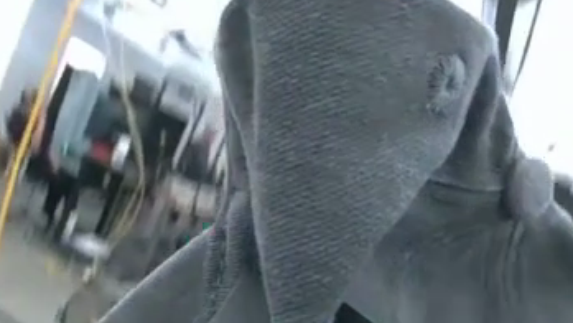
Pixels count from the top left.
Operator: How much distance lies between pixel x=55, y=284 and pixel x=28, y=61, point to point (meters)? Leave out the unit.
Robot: 2.7
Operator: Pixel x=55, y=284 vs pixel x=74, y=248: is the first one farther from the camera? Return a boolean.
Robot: False
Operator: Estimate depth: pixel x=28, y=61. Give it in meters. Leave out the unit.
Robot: 5.4
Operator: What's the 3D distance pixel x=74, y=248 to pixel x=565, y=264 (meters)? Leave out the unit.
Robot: 5.1
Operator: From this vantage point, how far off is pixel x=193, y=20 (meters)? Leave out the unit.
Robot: 5.0
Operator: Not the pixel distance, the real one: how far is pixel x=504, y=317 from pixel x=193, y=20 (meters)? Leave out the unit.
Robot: 5.1
